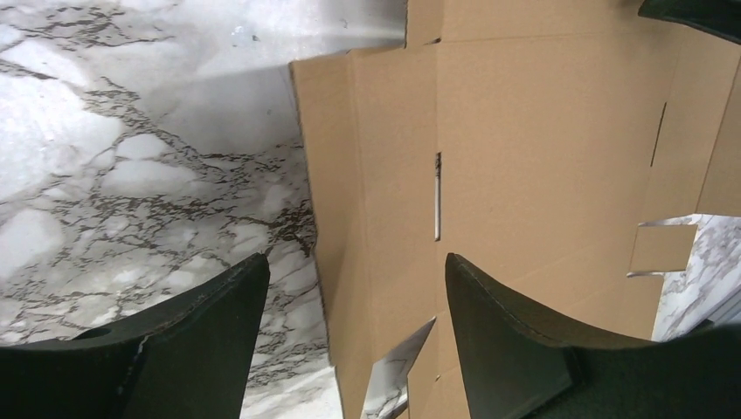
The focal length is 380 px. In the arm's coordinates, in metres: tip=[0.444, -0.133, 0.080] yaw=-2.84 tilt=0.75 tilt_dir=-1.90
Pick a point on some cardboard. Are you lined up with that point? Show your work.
Cardboard: pixel (567, 98)
Going straight down, the gripper lands at: (302, 220)
Gap right in the image ≈ 0.194 m
Gap up in the image ≈ 0.063 m
Image right, in the arm's axes = (cos(yaw), sin(yaw)) = (cos(-2.84), sin(-2.84)) = (-0.955, -0.297)
Image up, in the arm's axes = (-sin(yaw), cos(yaw)) = (0.297, -0.955)
Move = gap right × image right + gap up × image up = 0.194 × (-0.955, -0.297) + 0.063 × (0.297, -0.955) = (-0.167, -0.118) m
Goal = tip + move = (0.444, -0.133) + (-0.167, -0.118) = (0.277, -0.251) m
Distance to move = √((-0.167)² + (-0.118)²) = 0.204 m
Lined up (within 0.02 m)? 0.204 ≥ 0.02, so no
